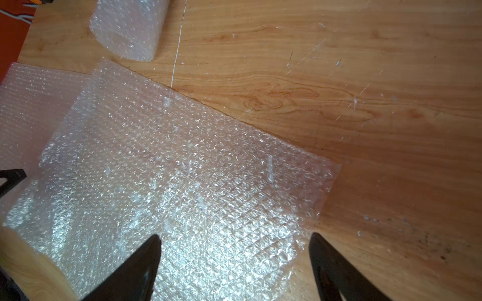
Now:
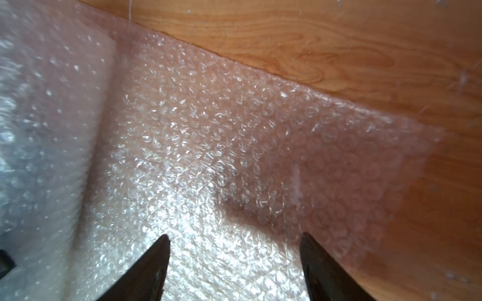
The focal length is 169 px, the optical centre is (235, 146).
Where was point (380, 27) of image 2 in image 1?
[310, 77]
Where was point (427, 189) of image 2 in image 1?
[344, 163]
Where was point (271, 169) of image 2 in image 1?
[255, 160]
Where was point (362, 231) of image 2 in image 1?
[311, 194]
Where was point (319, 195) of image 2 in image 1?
[284, 173]
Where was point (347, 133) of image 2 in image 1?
[297, 135]
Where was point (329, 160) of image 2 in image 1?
[289, 151]
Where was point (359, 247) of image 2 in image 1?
[310, 205]
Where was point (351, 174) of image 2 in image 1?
[301, 159]
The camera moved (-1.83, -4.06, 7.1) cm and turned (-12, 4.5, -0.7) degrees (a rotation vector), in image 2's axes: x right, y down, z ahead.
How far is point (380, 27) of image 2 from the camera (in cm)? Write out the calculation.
Same point in image 1: (310, 77)
Lens distortion: small, but non-square pixels can throw off triangulation
Depth ≈ 10.1 cm
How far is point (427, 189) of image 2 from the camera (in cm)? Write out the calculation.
Same point in image 1: (344, 163)
Lens distortion: small
Corrected for the turn = (344, 163) rotated by (12, -4.5, 0.7) degrees = (326, 129)
Parallax in x = 326 − 427 = -101 px
Pixels from centre = 326 − 235 = 91 px
Depth = (focal length × move right − pixels from centre × move ahead) ÷ parallax = (169 × (-1.83) − 91 × 7.1) ÷ (-101) = (-309.27 − 646.1) ÷ (-101) = -955.37 ÷ (-101) = 9.5 cm
